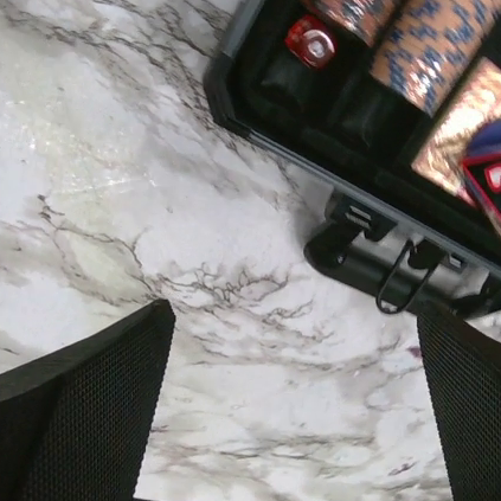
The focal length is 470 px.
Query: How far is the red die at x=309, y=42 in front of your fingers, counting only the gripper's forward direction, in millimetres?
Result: 130 millimetres
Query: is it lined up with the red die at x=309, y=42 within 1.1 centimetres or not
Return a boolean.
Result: False
